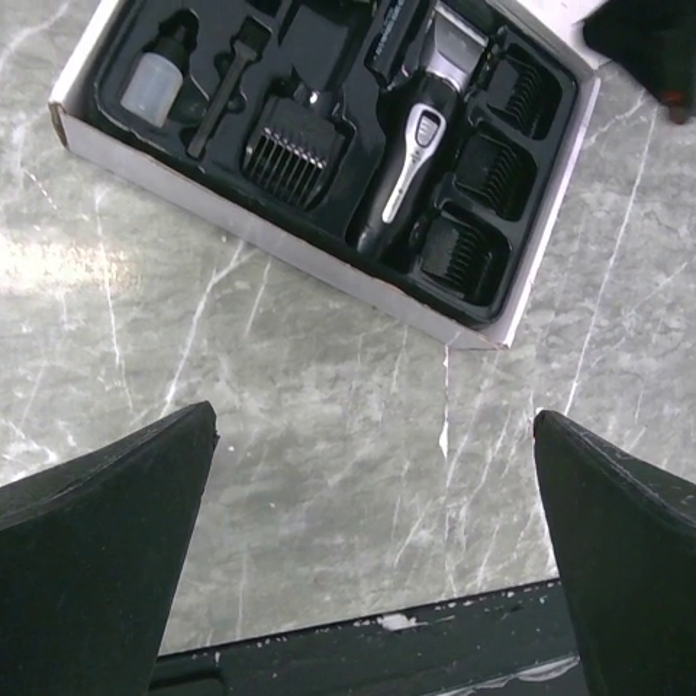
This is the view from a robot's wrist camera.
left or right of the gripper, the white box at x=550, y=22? right
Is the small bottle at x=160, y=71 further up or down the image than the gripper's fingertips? up
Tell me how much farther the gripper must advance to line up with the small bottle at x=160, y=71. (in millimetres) 199 millimetres
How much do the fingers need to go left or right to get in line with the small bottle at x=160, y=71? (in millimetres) left by 112 millimetres
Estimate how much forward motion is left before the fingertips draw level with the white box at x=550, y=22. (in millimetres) 327 millimetres
